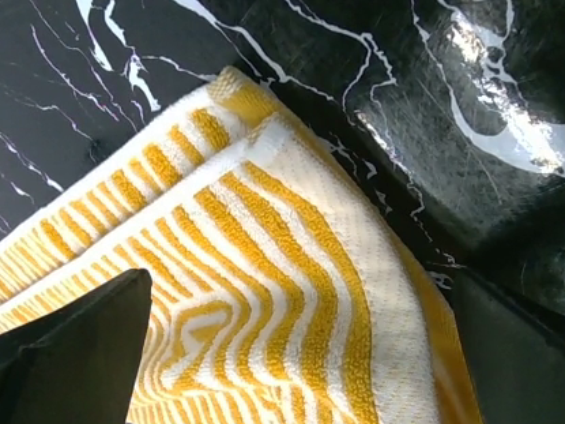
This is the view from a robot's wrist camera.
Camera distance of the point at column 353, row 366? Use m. 0.146 m.
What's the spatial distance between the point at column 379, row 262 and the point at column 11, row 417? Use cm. 9.3 cm.
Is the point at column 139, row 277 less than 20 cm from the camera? Yes.
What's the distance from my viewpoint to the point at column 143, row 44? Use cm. 15.5 cm.
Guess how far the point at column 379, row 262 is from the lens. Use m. 0.143 m.
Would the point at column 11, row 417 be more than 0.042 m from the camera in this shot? Yes.
